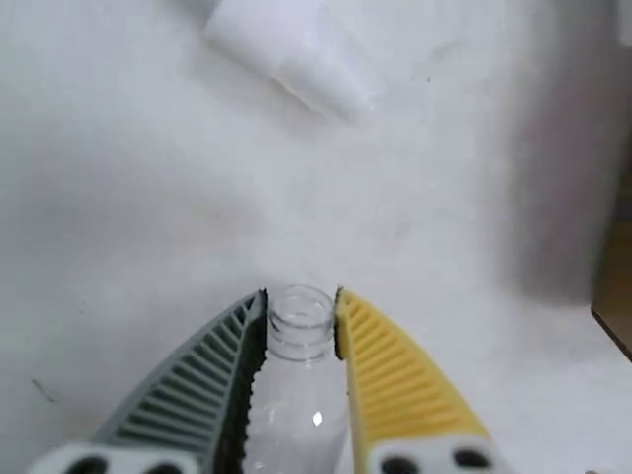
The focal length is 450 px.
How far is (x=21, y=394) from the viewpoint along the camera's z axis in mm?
173

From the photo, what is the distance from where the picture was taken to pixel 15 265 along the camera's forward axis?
0.139m

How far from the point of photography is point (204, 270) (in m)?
0.148

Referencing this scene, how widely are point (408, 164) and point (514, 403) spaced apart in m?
0.139

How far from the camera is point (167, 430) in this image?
0.083 metres

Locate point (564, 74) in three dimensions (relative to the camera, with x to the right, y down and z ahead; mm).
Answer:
(68, -42, 120)

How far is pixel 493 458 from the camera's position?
0.254 feet

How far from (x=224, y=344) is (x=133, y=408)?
0.080 ft

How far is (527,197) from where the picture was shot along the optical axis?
143mm

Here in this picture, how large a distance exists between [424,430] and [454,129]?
8.1cm

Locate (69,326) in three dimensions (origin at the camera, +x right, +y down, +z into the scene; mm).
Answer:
(-82, 32, 156)

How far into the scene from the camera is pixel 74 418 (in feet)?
0.602

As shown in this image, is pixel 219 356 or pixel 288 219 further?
pixel 288 219

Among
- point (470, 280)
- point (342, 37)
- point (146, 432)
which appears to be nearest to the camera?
point (146, 432)

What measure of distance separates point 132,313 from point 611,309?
0.169m

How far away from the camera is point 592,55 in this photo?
0.117 metres

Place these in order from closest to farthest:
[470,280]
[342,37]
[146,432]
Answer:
[146,432], [342,37], [470,280]

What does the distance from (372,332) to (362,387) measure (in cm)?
1.8

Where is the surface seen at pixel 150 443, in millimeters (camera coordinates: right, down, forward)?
(-28, 37, 79)

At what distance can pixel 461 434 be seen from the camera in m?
0.085

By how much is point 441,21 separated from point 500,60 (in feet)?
0.066
